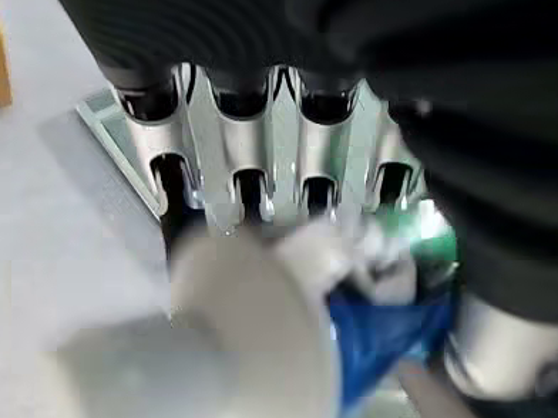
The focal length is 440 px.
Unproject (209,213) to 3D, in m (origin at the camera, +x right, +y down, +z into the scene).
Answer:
(-0.026, 0.002, 0.170)

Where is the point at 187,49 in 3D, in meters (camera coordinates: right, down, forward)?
(-0.016, -0.028, 0.083)

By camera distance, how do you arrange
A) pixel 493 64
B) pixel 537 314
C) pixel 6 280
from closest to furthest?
pixel 493 64, pixel 537 314, pixel 6 280

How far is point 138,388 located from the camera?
0.121 metres

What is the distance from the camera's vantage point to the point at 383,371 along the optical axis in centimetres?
15.0

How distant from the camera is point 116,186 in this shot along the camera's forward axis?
517 mm

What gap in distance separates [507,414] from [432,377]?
28mm

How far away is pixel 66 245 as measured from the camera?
0.469 m

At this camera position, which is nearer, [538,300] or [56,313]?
[538,300]

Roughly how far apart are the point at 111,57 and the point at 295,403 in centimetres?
11.0

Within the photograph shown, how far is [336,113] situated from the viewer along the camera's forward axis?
0.475ft

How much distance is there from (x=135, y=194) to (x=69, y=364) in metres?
0.429

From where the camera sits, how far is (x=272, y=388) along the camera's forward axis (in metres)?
0.142

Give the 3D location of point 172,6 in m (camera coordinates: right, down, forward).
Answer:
(-0.016, -0.030, 0.073)

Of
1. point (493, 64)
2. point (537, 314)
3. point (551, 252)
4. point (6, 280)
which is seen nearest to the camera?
point (493, 64)

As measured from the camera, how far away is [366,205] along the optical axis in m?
0.175

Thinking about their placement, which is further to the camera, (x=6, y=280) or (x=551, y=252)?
(x=6, y=280)

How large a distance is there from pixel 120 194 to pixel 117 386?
0.426 metres

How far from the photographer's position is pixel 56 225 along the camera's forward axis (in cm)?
47.1

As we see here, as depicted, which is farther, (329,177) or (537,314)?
(329,177)

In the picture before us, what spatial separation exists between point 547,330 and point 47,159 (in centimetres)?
49.9

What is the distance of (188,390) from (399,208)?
0.101m

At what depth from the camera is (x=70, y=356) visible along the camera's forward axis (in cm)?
11.7
